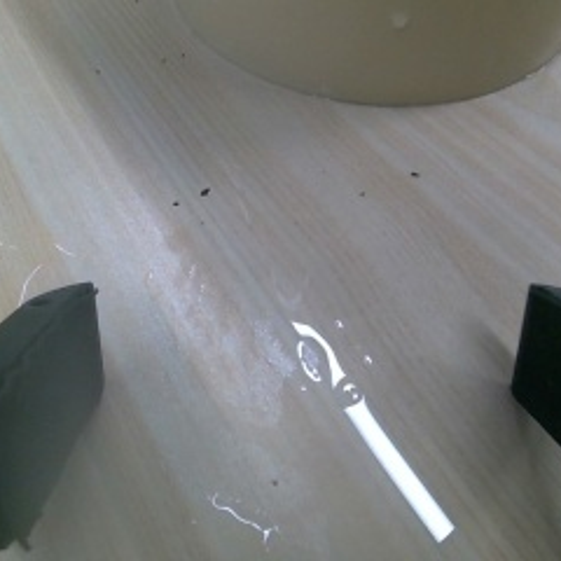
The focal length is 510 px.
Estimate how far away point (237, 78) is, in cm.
14.4
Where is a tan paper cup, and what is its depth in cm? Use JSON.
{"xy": [365, 52], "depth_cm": 12.4}
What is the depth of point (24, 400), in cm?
6.2
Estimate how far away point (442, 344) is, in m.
0.105
